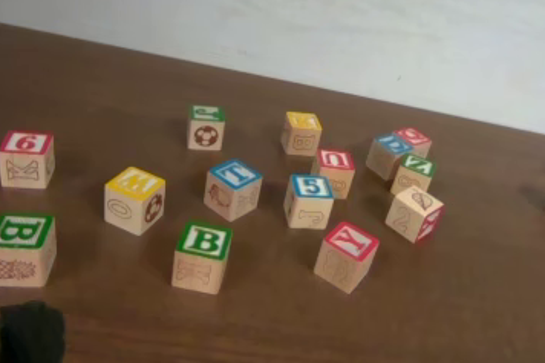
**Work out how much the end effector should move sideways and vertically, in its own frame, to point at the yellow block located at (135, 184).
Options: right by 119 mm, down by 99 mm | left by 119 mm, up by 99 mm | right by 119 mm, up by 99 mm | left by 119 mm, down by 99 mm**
left by 119 mm, down by 99 mm

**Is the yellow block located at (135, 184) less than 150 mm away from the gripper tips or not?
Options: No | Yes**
No

